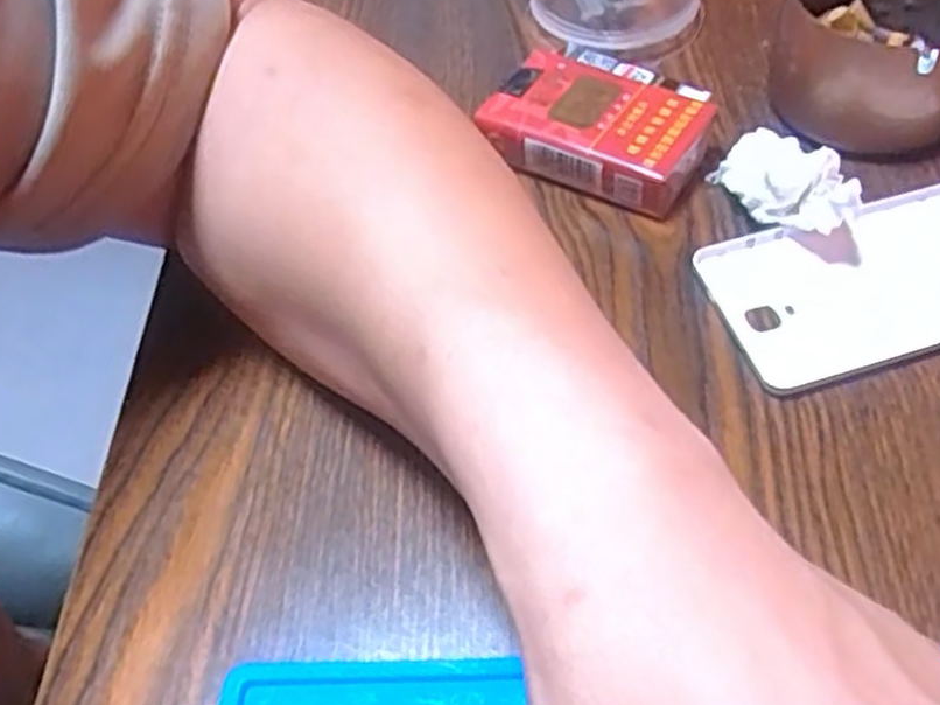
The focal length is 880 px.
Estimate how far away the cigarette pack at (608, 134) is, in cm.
36.7
